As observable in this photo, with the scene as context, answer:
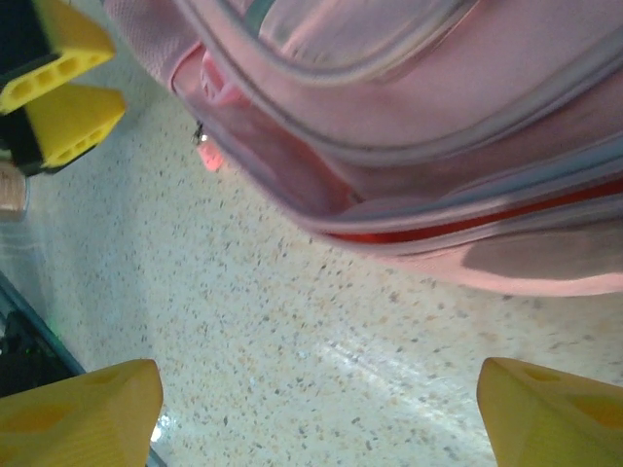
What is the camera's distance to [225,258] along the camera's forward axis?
233mm

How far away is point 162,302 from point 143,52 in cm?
16.3

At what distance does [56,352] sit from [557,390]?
43.4cm

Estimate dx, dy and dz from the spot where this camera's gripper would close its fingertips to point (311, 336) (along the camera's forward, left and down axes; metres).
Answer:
(0.099, 0.002, 0.015)

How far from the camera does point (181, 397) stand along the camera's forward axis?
0.254 m

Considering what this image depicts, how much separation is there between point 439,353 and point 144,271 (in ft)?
0.729

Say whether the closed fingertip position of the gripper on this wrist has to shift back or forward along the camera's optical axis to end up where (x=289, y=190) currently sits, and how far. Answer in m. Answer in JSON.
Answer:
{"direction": "forward", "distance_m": 0.049}

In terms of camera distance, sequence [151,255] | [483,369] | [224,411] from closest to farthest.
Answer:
[483,369], [224,411], [151,255]

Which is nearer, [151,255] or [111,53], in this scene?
[111,53]

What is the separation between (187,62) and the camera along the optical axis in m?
0.210

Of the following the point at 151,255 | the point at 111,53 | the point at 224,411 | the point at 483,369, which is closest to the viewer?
the point at 483,369

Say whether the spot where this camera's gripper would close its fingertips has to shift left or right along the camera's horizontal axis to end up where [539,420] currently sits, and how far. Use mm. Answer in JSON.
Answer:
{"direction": "right", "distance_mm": 40}

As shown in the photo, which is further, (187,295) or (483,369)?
(187,295)

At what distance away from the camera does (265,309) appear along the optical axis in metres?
0.212

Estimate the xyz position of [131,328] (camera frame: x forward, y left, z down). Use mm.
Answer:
(294, 140, 71)

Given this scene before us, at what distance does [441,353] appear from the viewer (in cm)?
15.4

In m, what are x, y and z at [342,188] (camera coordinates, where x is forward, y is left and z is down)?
(0.143, -0.011, -0.018)

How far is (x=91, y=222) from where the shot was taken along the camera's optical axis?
13.44 inches

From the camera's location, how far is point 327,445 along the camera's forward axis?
18.4 cm

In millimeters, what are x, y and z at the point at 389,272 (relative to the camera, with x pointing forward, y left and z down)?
(169, -34, 16)

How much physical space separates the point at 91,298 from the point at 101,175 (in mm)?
109

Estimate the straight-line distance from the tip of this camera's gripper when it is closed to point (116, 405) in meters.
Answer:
0.044

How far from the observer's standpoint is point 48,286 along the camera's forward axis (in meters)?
0.396

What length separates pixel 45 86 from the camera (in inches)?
7.14

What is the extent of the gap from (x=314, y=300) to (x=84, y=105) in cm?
19.7

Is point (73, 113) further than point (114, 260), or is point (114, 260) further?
point (114, 260)

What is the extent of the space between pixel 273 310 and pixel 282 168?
0.295ft
